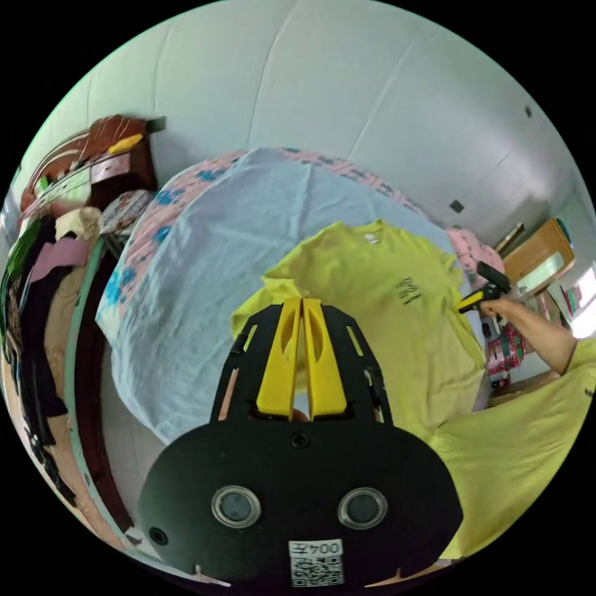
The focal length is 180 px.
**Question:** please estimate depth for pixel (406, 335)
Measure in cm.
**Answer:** 37.3 cm

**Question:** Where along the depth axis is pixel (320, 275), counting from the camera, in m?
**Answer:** 0.371 m

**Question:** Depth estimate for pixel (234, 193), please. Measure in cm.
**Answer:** 41.6 cm

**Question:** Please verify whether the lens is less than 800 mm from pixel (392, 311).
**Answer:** Yes

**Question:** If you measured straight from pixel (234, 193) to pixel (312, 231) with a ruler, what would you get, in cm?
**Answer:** 25.1 cm

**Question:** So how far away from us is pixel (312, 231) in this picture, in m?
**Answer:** 0.432 m

